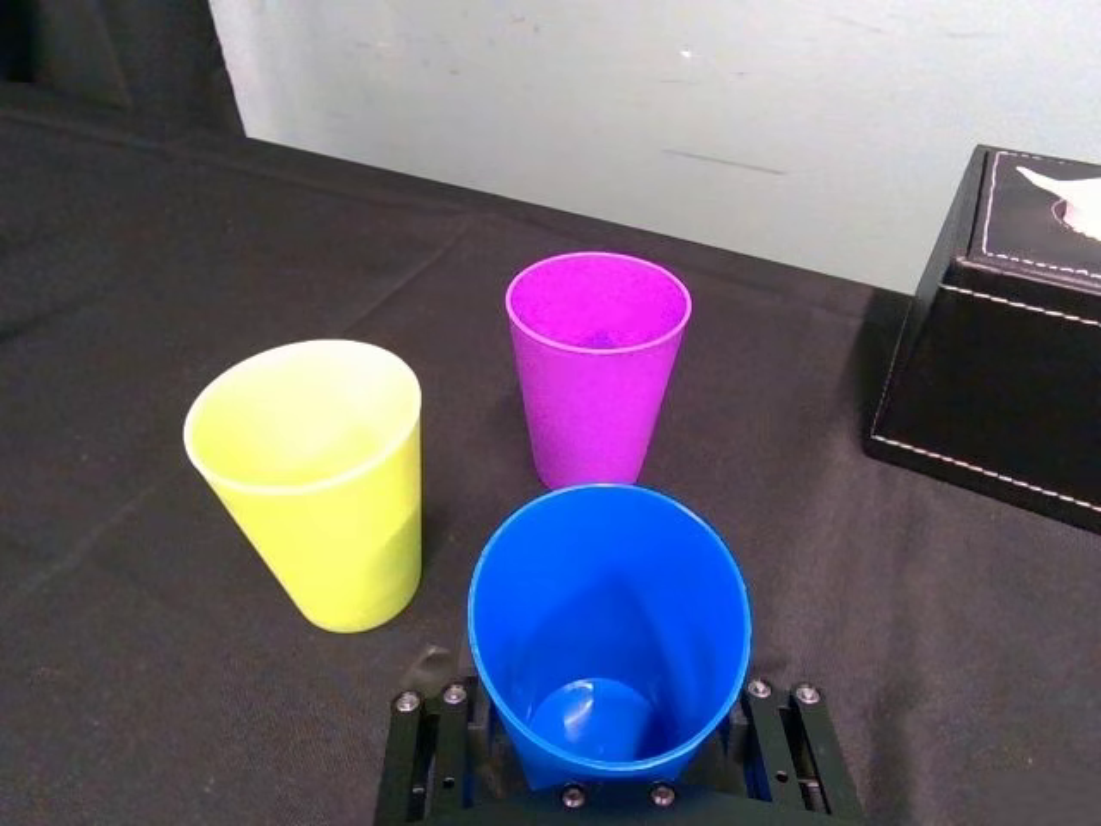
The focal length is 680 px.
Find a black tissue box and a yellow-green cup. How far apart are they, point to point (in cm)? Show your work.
Black tissue box: pixel (991, 394), depth: about 25.1 cm
Yellow-green cup: pixel (303, 434), depth: about 22.0 cm
Offset across the image: about 24.5 cm
Depth offset = 25.1 - 22.0 = 3.1 cm
Total distance = sqrt(offset across the image^2 + depth offset^2) = sqrt(24.5^2 + 3.1^2) = 24.7 cm
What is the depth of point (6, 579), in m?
0.24
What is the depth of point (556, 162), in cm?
74.0
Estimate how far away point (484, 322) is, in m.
0.37
